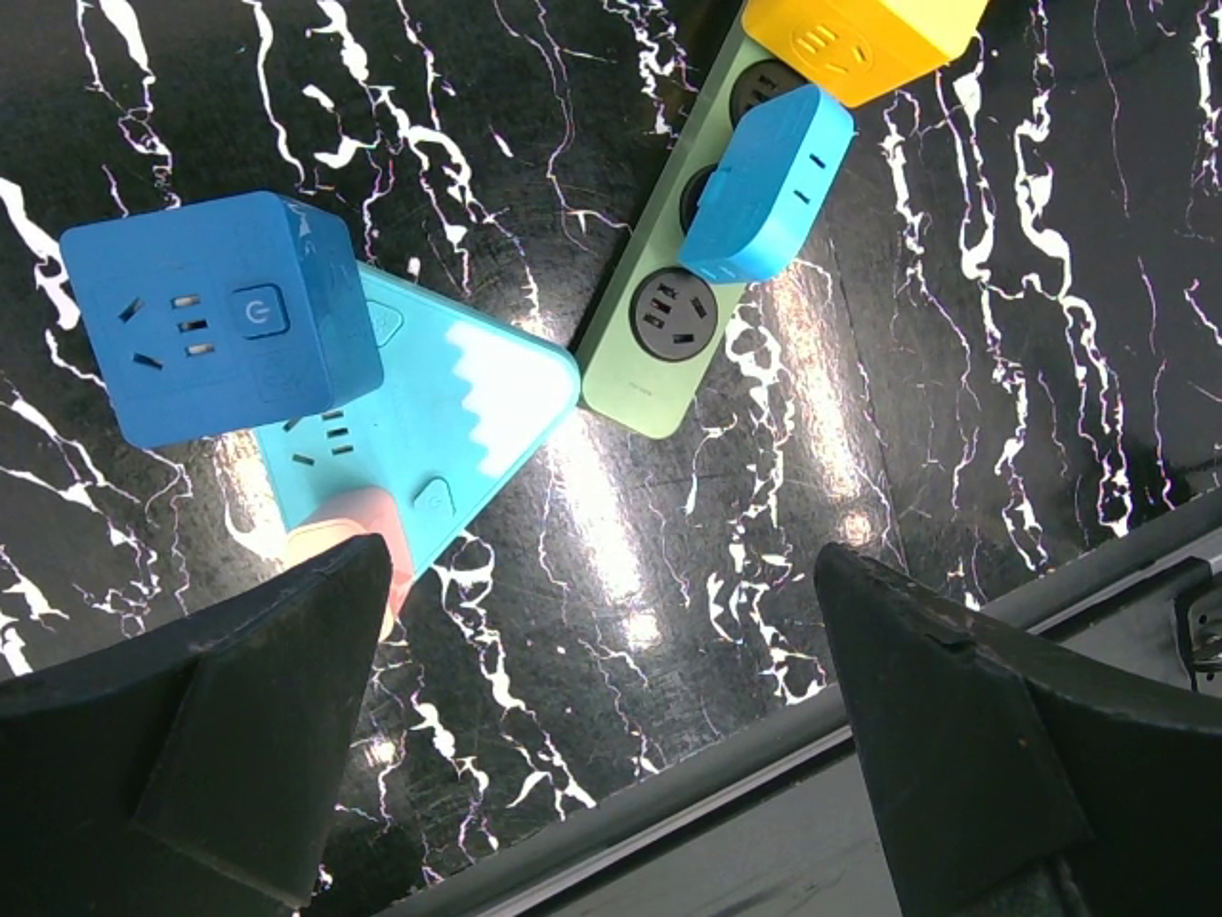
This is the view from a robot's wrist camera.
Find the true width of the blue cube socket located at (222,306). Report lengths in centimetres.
roughly 7.6 cm
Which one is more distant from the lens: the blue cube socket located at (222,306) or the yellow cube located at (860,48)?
the yellow cube
